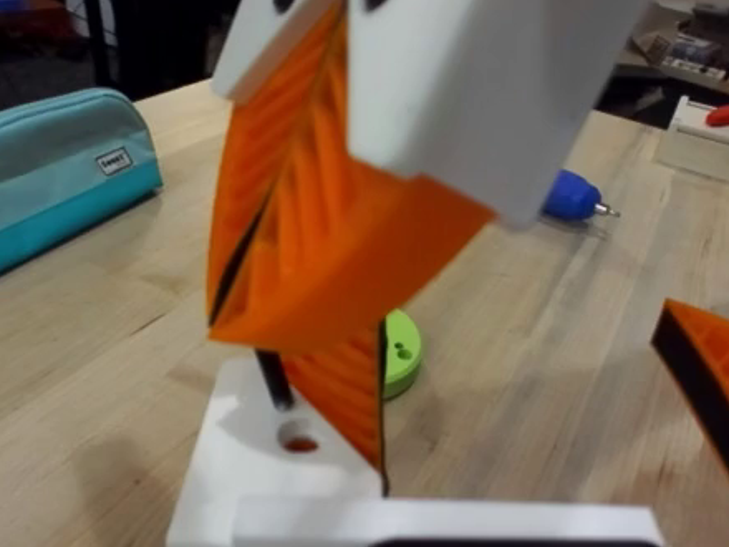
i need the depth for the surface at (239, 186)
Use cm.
11.1 centimeters.
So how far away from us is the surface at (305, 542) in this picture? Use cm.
6.8 centimeters.
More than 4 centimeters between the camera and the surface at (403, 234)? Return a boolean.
True
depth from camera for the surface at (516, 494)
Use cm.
33.0 centimeters.
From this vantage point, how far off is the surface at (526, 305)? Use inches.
18.7 inches.
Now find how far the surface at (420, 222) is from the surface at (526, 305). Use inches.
16.5 inches.
